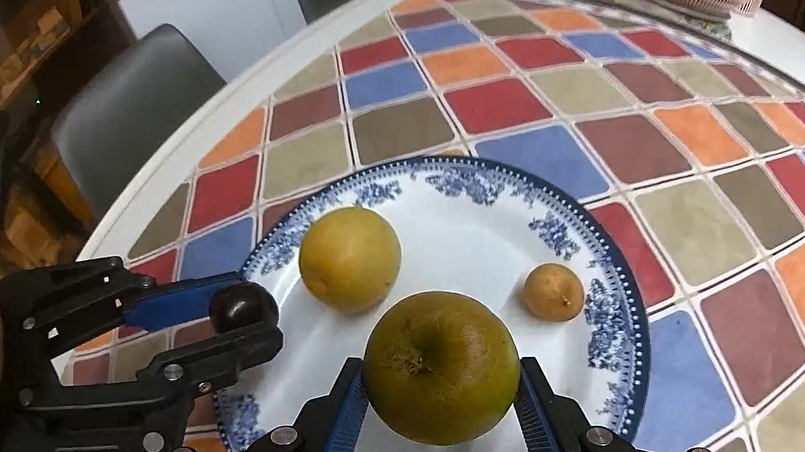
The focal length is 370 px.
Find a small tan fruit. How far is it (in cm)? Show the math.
Location: (552, 294)
Edge pixels: (552, 263), (552, 320)
Size in pixels = 320 - 263 = 57 px
Real size ≈ 2.5 cm
Depth = focal length · real size / size in pixels = 370 · 2.5 / 57 = 16.2 cm
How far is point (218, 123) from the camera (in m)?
0.32
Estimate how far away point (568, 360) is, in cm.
15.3
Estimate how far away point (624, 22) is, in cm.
33.5
